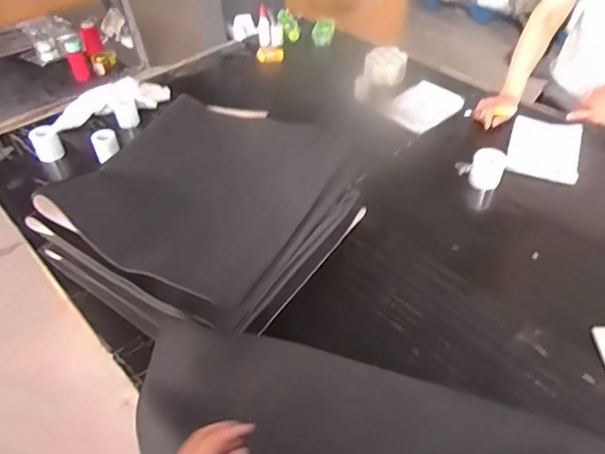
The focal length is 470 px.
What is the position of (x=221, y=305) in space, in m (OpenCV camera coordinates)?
(-0.121, 0.116, 0.694)

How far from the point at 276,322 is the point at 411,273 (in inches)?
11.22

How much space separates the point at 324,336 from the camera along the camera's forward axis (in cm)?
79.0

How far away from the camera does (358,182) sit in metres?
1.02

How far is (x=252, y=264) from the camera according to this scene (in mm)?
733

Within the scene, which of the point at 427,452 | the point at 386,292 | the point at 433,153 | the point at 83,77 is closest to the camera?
the point at 427,452

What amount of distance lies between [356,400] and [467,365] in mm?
198

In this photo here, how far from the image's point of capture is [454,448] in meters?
0.67

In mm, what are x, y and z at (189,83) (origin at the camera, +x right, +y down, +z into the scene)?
(-356, -450, 1462)

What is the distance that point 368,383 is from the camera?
70.3cm

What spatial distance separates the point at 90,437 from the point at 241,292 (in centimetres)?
128.5

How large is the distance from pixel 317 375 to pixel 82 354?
130.6cm

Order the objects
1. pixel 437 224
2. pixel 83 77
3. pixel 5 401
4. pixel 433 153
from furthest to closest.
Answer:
pixel 83 77
pixel 5 401
pixel 433 153
pixel 437 224

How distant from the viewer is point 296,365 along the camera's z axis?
70.0 cm

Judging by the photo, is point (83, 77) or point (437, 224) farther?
point (83, 77)

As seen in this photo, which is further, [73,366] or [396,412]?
[73,366]

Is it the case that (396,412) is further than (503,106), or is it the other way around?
(503,106)

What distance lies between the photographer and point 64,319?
1732 mm

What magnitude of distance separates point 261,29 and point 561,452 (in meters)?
1.44

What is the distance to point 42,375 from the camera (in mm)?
1646

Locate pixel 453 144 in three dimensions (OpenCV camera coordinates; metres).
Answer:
(0.384, -0.209, 1.186)

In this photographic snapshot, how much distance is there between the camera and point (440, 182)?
1.11m

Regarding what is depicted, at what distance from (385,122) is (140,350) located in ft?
2.56
